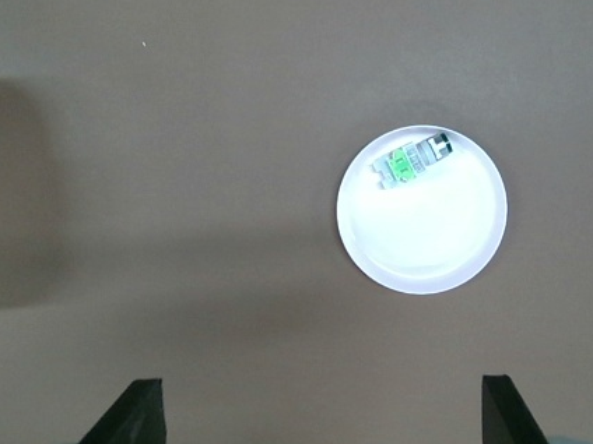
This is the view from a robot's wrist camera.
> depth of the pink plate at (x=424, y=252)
594mm
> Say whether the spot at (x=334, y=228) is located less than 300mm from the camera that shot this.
no
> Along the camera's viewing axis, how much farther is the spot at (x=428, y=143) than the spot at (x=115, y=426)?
422mm
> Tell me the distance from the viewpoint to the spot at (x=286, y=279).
619mm
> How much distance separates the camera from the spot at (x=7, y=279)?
655mm
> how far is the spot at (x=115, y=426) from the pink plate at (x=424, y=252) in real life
499mm
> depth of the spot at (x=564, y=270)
580mm
